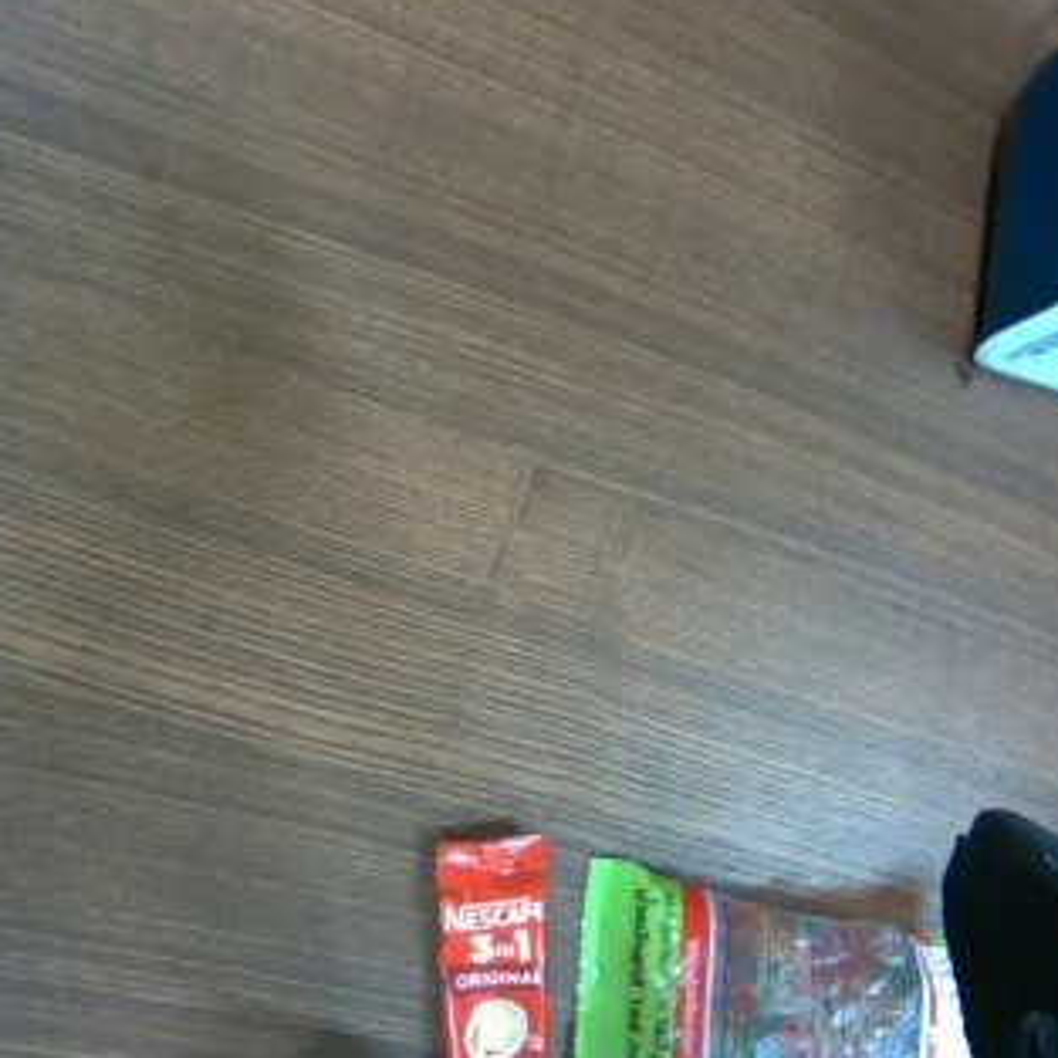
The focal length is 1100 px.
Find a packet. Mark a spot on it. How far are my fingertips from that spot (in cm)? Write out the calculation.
Where the fingertips would meet: at (398, 875), depth ≈ 9.5 cm
Packet: at (491, 873), depth ≈ 31.5 cm
Ahead = object depth - fingertip depth = 31.5 - 9.5 = 22.0 cm
Right of the fingertips ≈ 2.4 cm
Down from the fingertips ≈ 7.7 cm
Distance = sqrt(ahead^2 + right^2 + down^2) = sqrt(22.0^2 + 2.4^2 + 7.7^2) = 23.4 cm
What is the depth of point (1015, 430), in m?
0.39
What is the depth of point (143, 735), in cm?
29.2
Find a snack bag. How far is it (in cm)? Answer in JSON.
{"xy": [748, 995], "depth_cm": 33.7}
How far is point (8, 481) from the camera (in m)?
0.29
